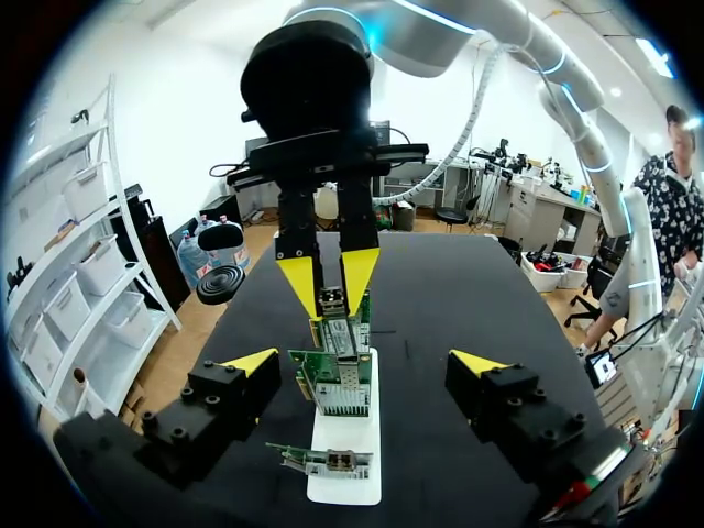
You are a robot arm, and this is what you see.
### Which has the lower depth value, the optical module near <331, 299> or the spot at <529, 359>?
the optical module near <331, 299>

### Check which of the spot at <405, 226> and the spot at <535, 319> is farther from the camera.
the spot at <405, 226>

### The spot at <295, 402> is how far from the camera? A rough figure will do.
approx. 0.26m

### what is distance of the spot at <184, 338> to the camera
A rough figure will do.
approx. 1.20m

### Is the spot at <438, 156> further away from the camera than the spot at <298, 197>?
yes

